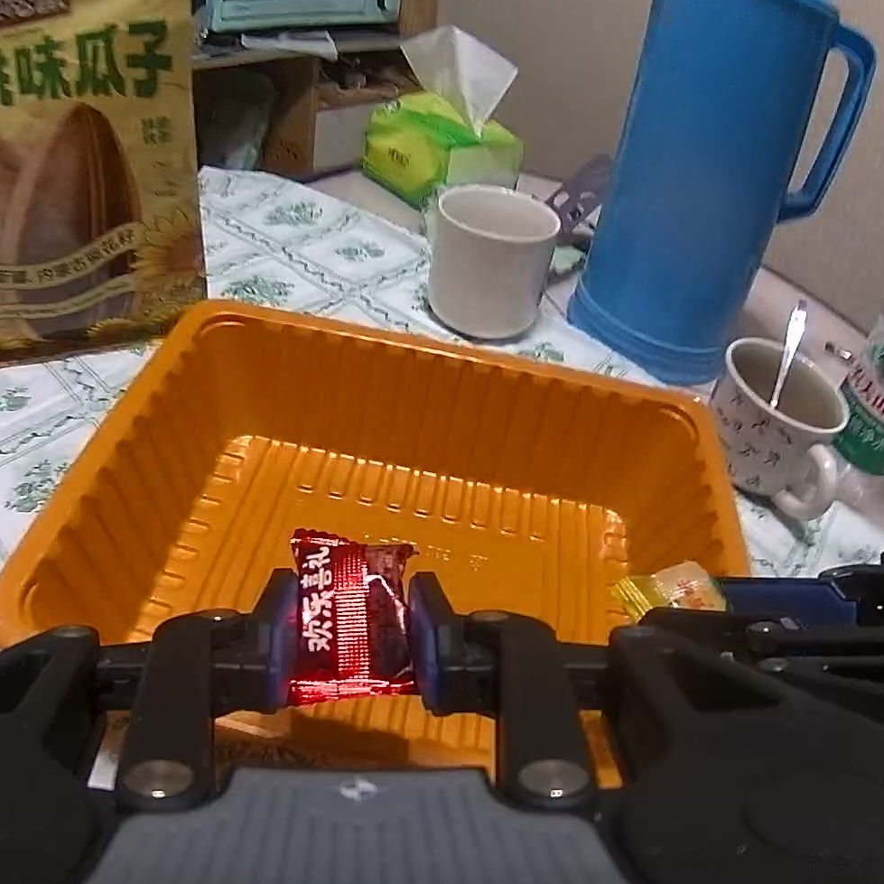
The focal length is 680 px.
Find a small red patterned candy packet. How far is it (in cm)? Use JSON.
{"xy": [352, 585], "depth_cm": 14.4}
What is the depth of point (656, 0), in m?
0.340
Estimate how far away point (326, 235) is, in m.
0.555
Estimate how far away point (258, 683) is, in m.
0.095
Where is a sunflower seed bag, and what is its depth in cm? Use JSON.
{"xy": [21, 113], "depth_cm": 29.0}
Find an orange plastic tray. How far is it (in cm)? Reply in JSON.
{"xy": [533, 483], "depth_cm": 34.7}
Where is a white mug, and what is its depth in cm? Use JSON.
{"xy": [492, 239], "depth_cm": 40.1}
